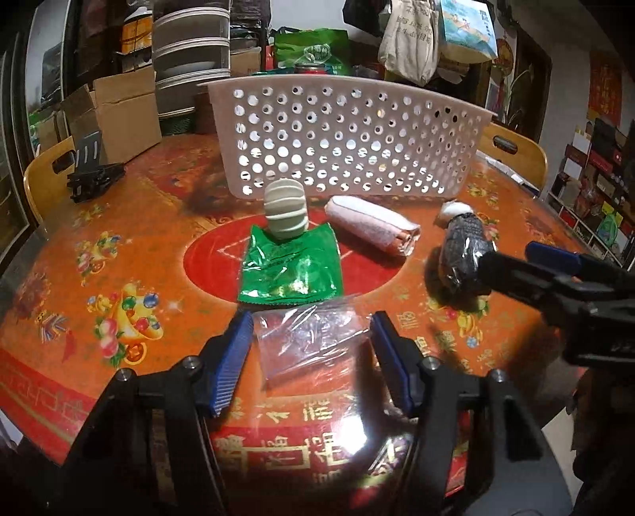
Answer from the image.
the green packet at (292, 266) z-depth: 15.3 cm
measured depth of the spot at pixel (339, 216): 19.2 cm
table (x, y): (119, 254)
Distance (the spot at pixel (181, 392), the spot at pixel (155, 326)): 9.6 cm
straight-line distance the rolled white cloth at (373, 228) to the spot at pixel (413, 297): 5.7 cm
